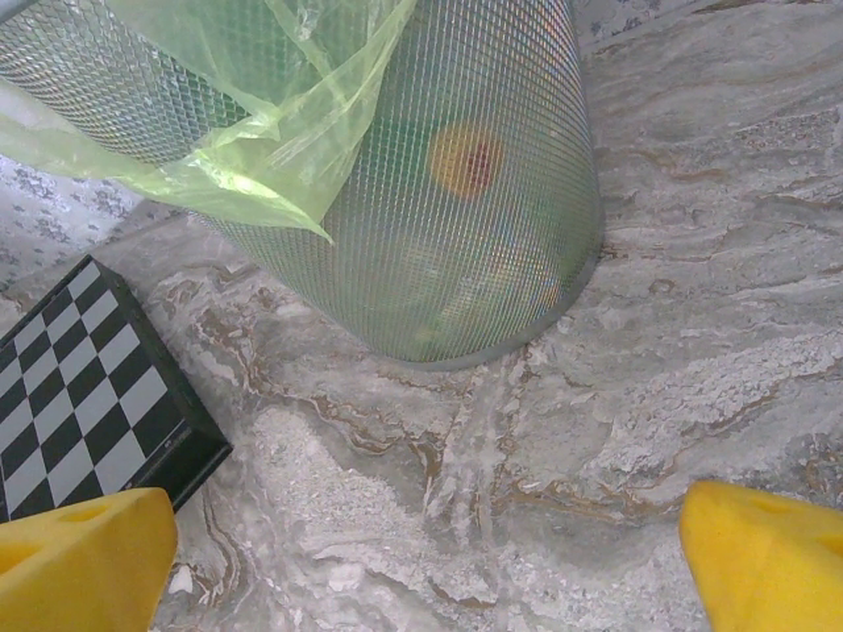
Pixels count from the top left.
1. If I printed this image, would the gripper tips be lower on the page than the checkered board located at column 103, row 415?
yes
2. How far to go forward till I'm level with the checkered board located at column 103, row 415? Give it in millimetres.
278 millimetres
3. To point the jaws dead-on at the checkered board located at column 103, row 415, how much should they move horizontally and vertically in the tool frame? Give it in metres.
0.264 metres to the left; 0.181 metres down
